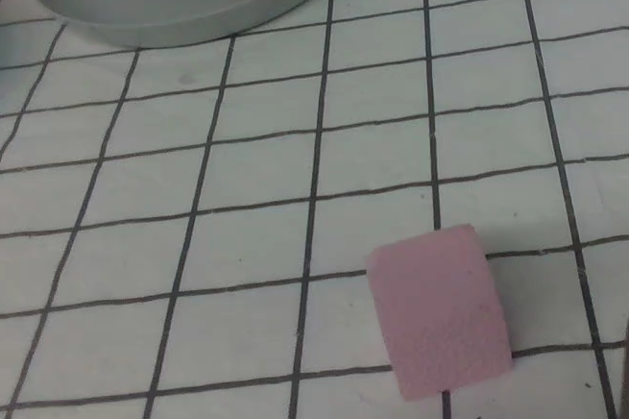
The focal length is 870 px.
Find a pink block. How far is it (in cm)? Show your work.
Position in the image: (430, 276)
Edge pixels: (417, 236), (460, 385)
Size in pixels = √((460 - 417)² + (385 - 236)²) = 155 px
Physical size ≈ 4.7 cm
Distance from the camera = focal length · physical size / size in pixels = 870 · 4.7 / 155 = 26.4 cm
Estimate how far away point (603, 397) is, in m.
0.258
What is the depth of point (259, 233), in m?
0.331
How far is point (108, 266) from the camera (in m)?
0.332
